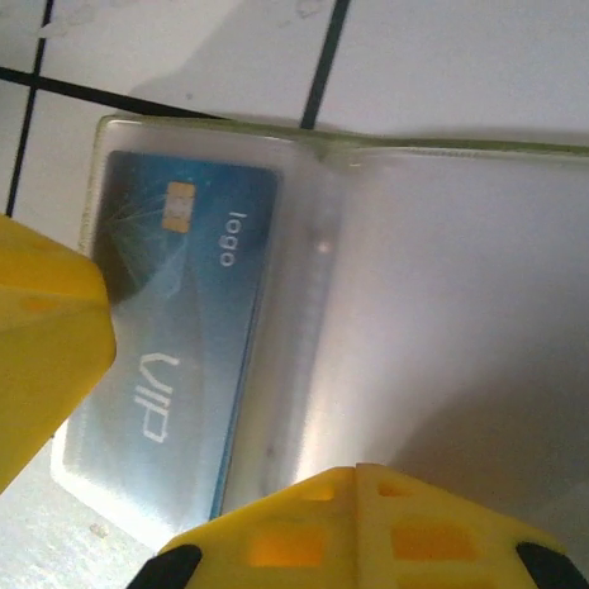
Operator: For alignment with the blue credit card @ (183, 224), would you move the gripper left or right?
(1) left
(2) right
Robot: 1
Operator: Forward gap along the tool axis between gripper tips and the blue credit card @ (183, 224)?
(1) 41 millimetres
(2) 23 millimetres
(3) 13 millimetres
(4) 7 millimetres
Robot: 1
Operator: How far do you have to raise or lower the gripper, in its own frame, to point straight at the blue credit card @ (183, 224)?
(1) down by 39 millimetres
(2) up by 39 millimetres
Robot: 2
